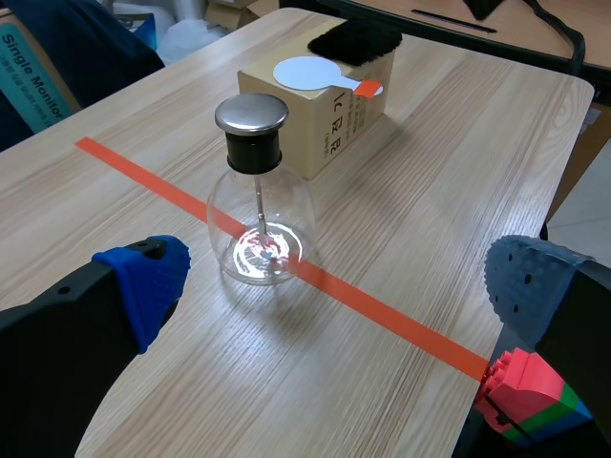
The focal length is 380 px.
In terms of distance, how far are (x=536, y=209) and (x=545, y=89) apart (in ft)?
0.868

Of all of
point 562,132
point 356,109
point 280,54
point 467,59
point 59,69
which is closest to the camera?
point 280,54

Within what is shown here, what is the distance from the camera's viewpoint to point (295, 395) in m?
0.281

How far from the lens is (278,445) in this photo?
10.25 inches

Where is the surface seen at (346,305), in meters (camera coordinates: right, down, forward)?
(0.033, 0.060, 0.328)

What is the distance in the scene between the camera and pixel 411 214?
1.299ft

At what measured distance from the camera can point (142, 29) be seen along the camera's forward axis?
1.843 metres

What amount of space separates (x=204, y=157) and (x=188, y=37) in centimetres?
186.5

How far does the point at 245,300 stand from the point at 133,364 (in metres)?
0.102

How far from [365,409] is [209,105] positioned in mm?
441

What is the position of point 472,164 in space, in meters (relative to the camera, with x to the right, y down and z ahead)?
(0.194, -0.086, 0.444)

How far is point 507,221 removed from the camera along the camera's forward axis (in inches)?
15.25

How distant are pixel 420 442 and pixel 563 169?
0.362 meters

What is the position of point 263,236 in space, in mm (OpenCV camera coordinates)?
(-37, 0, 303)

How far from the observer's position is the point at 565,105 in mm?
520

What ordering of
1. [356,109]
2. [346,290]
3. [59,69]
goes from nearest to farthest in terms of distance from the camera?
[346,290]
[356,109]
[59,69]

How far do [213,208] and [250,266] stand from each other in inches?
2.28

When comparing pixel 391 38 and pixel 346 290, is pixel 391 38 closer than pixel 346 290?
No

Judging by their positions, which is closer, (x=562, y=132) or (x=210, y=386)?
(x=210, y=386)

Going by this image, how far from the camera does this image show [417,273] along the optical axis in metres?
0.348

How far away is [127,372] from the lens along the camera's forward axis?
29.3 cm

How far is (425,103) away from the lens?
0.526m

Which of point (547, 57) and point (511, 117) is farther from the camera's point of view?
point (547, 57)
